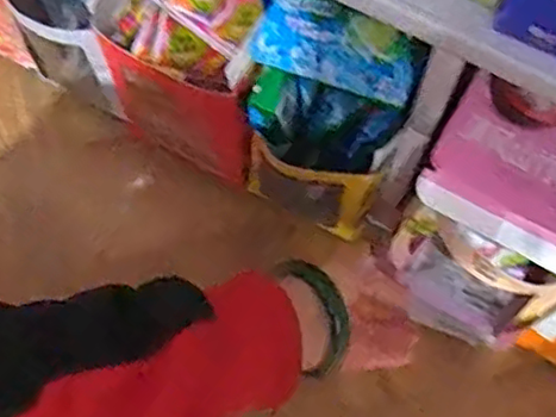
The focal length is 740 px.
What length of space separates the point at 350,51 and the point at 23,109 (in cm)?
36.8

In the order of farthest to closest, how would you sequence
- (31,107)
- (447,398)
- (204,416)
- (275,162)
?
1. (31,107)
2. (447,398)
3. (275,162)
4. (204,416)

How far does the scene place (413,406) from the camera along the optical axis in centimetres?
60.5

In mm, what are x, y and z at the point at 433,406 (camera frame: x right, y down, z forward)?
(129, 164, 606)

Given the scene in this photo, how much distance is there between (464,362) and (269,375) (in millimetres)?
268

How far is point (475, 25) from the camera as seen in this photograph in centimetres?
39.5

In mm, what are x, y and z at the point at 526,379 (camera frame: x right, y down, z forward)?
(207, 142, 612)

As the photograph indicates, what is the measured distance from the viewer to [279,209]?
2.159 ft

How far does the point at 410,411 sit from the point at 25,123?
434 millimetres

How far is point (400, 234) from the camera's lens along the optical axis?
52.9 centimetres

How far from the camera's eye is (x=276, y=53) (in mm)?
477

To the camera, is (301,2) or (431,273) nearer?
(301,2)

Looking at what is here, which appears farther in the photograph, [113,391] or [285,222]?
[285,222]

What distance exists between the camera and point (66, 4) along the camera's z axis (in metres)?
0.654

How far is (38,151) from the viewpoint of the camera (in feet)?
2.283

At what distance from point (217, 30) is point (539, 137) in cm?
22.8

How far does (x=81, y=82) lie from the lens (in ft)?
2.282

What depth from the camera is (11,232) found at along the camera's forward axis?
0.690 meters

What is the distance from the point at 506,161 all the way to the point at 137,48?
10.16 inches

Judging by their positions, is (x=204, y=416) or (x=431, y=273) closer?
(x=204, y=416)

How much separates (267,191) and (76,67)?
0.212 metres

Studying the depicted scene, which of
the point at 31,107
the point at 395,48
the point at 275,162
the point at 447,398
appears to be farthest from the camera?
the point at 31,107

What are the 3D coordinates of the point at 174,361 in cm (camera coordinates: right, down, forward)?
(-4.8, 7.1, 33.9)
